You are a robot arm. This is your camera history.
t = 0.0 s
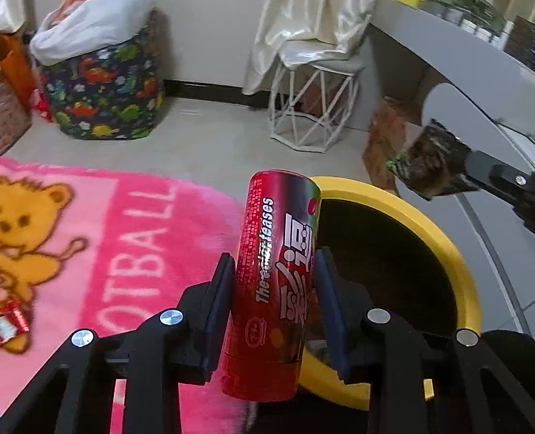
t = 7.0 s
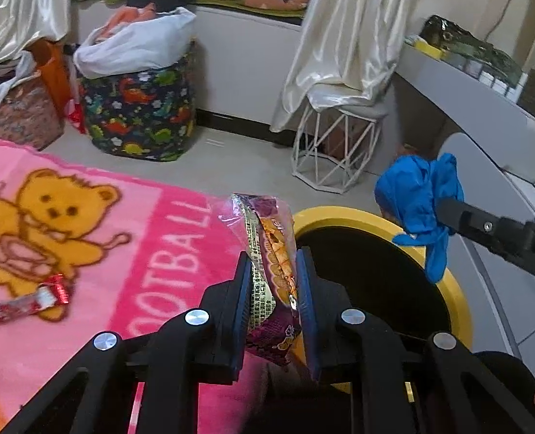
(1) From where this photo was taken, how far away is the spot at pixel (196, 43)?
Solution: 1231 mm
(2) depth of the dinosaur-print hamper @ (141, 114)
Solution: 1025 mm
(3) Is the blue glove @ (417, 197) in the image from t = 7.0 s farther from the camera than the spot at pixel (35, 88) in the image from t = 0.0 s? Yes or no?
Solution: No
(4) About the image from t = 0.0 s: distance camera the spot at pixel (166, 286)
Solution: 254 mm
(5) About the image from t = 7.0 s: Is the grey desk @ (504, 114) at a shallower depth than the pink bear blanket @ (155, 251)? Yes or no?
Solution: No
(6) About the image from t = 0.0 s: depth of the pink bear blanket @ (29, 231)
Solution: 243 mm
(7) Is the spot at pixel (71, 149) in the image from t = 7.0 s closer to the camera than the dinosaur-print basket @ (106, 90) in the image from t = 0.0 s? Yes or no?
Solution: No
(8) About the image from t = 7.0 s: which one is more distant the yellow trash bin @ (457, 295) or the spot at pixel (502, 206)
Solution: The spot at pixel (502, 206)
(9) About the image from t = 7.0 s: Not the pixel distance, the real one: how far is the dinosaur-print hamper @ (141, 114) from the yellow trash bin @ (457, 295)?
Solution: 1126 mm
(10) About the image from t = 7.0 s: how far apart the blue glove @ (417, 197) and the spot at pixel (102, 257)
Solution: 303 mm
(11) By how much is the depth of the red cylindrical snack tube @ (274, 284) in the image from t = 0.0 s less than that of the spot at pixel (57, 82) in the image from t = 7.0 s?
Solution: 1032 mm
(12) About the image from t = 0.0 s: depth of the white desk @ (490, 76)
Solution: 455 mm
